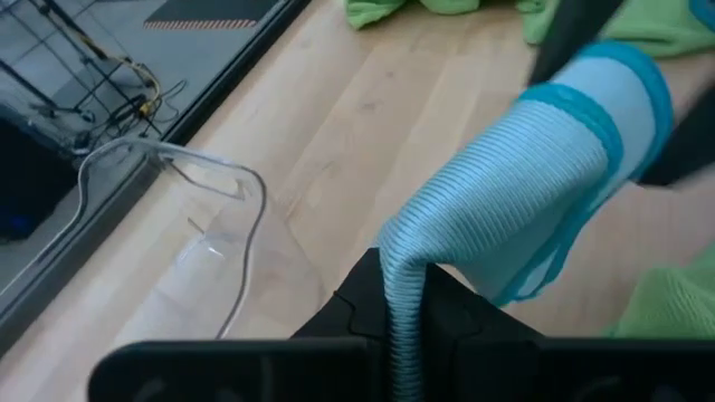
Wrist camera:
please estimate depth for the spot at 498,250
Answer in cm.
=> 9.2 centimetres.
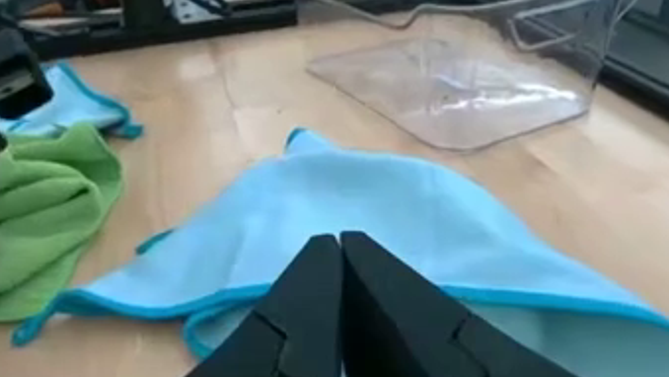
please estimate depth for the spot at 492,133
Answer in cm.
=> 46.4 centimetres.
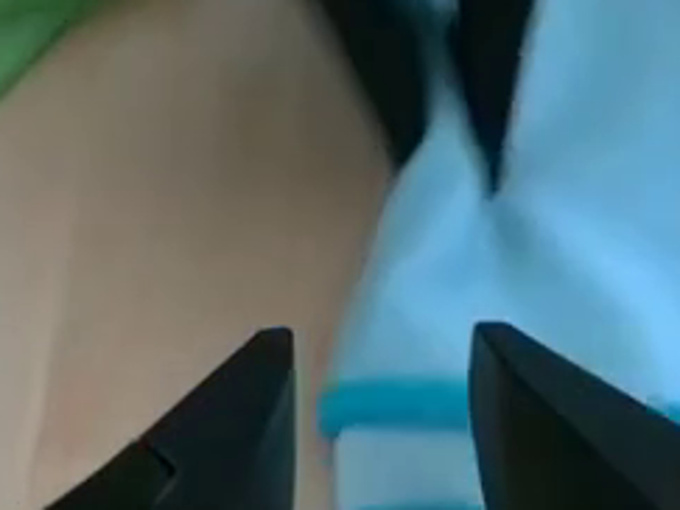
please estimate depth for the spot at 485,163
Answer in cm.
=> 17.6 centimetres.
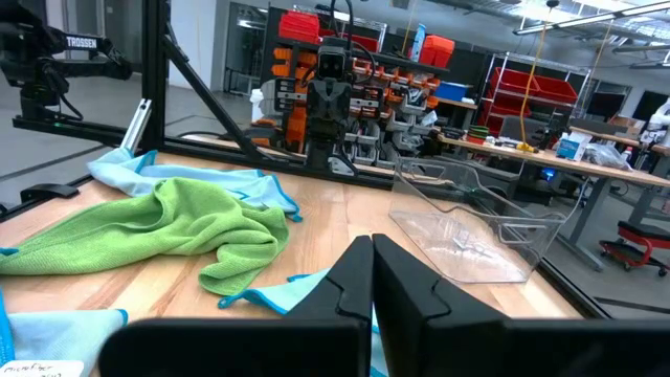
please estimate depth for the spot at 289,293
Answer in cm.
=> 35.6 centimetres.
